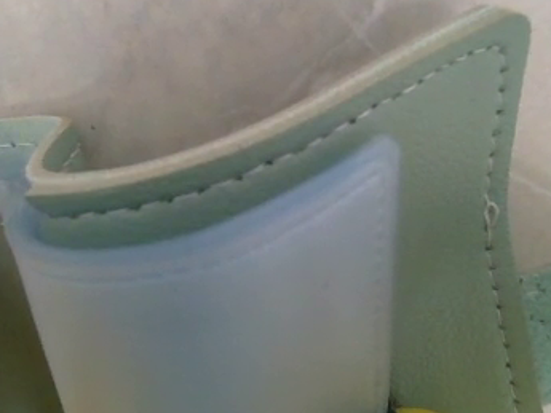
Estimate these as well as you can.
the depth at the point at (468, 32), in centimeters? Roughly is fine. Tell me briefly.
The estimated depth of the point at (468, 32) from the camera is 7 cm.
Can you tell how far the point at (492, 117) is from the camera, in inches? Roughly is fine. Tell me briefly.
From the lens, the point at (492, 117) is about 3 in away.
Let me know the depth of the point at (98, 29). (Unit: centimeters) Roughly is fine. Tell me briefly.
The depth of the point at (98, 29) is 8 cm.
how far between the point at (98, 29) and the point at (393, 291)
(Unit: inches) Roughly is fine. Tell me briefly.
Measured point to point, the point at (98, 29) and the point at (393, 291) are 2 in apart.
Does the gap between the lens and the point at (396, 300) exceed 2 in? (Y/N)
Y
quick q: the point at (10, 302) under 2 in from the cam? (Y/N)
N
